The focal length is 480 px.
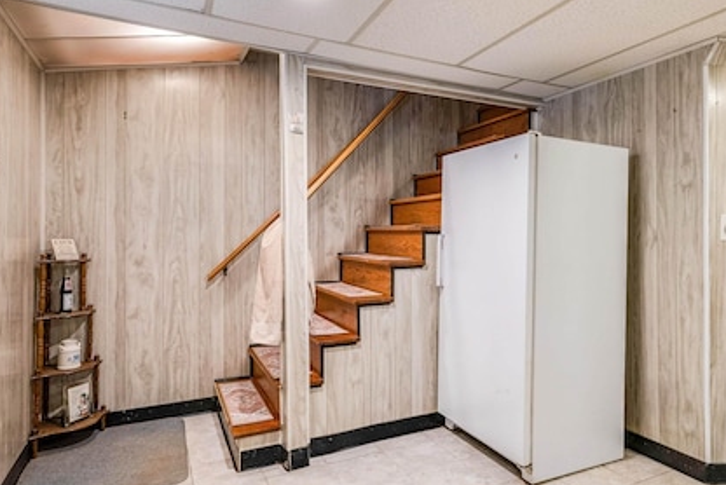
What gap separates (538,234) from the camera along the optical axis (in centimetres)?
237

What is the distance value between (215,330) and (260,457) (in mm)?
1138

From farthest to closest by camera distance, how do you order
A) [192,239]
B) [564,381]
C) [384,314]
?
[192,239] > [384,314] > [564,381]

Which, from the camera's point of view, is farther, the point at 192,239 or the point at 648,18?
the point at 192,239

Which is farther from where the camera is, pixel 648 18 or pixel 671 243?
pixel 671 243

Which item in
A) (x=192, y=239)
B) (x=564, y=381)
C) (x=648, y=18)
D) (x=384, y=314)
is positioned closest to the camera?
(x=648, y=18)

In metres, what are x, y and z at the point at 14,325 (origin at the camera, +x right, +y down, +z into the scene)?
(-1.73, 0.42, 2.77)

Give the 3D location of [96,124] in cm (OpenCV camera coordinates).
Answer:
(-170, -78, 344)

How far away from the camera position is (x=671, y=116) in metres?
2.42

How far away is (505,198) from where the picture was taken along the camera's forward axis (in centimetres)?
249

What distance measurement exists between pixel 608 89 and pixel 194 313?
3170mm

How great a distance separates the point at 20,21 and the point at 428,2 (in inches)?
81.8

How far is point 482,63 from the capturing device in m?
2.69

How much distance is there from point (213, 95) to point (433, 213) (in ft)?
5.82

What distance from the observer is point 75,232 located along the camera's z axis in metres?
3.44

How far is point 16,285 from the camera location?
279 centimetres

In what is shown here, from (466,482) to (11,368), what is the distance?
236 cm

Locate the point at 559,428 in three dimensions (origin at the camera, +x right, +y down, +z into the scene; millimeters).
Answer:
(1050, 990, 2444)

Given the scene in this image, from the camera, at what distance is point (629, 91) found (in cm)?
268

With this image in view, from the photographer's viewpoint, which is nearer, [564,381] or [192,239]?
[564,381]

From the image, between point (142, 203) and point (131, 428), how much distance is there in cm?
148

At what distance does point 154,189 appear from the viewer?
354 centimetres

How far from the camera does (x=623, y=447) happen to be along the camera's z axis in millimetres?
2647
